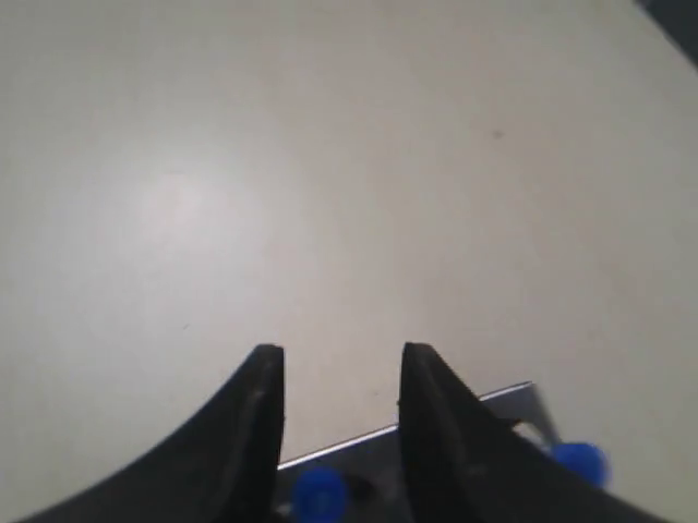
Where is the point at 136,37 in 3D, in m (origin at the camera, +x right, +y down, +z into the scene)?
(-0.153, -0.146, 0.394)

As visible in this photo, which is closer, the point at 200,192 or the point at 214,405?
the point at 214,405

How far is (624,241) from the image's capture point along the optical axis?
34.6cm

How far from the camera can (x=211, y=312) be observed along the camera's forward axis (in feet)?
0.922

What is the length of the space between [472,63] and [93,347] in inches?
13.22

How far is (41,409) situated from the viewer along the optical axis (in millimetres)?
244

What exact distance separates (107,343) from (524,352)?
215mm

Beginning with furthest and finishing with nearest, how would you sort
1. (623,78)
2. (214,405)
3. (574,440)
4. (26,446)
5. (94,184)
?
(623,78) > (94,184) > (574,440) > (26,446) > (214,405)

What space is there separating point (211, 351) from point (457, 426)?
0.679ft

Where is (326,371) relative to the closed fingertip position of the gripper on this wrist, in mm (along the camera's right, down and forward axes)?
(-10, 35, 152)

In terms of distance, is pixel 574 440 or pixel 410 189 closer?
pixel 574 440

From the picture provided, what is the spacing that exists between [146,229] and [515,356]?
8.47 inches

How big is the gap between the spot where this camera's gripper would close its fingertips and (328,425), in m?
0.148

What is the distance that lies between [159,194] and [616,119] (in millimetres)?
334

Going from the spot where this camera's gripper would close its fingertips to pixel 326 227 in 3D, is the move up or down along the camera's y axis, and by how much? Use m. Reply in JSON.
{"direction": "up", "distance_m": 0.039}

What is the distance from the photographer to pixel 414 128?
378 mm

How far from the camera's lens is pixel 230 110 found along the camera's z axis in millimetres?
364

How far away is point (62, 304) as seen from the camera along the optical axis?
273 millimetres

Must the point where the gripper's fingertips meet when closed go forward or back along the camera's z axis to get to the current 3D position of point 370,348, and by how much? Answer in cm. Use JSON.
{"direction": "forward", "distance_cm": 16.2}

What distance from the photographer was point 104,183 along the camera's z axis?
0.317 metres

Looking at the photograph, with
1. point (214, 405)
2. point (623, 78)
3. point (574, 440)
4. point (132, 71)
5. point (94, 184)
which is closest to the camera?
point (214, 405)

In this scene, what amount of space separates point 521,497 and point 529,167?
13.12 inches

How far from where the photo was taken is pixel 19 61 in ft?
1.197

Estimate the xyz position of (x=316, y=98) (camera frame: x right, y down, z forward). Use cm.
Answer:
(-2.2, -10.0, 38.2)

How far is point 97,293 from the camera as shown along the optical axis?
279 millimetres

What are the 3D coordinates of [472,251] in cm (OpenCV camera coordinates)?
(7.6, 0.7, 32.6)
